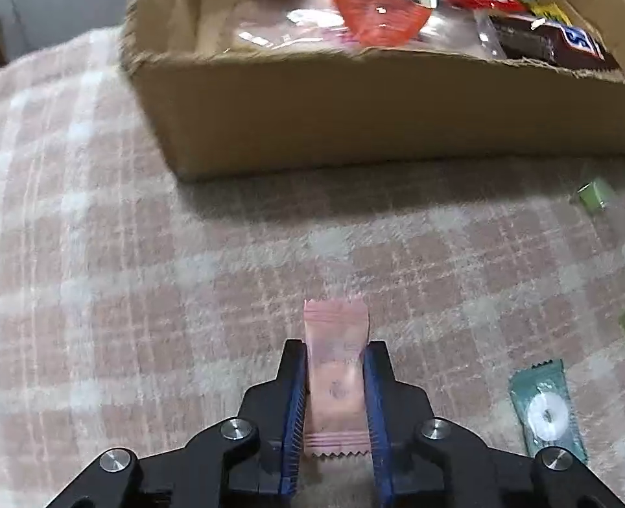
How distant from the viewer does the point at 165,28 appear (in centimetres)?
13.3

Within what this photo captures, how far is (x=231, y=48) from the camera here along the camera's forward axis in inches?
4.86

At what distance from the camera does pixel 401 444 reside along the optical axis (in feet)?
0.245

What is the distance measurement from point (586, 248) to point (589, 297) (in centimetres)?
2.3

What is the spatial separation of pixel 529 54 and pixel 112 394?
22.5cm

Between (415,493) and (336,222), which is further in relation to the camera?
(336,222)

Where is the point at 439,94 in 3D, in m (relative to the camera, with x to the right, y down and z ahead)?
(0.039, -0.050, 0.113)

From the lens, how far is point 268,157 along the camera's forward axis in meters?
0.138

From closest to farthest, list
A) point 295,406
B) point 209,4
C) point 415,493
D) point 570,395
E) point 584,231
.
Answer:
point 415,493, point 295,406, point 570,395, point 584,231, point 209,4

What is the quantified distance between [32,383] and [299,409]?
10.2 centimetres

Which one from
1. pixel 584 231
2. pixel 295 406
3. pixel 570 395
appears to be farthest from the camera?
pixel 584 231

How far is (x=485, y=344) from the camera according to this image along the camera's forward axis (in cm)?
13.0

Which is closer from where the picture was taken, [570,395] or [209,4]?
[570,395]

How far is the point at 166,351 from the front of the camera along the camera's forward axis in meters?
0.123

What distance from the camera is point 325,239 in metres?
0.142

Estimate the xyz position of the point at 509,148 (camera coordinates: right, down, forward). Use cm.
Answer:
(8.4, -4.6, 15.2)

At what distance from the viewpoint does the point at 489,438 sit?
0.116 metres

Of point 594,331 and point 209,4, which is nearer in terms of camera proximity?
point 594,331

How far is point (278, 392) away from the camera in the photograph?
0.308 feet

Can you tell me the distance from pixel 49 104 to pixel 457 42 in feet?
0.639

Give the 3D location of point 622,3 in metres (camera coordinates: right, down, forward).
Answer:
(0.184, -0.152, 0.149)

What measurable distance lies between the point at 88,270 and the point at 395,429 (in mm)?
118

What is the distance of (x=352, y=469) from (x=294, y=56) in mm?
120
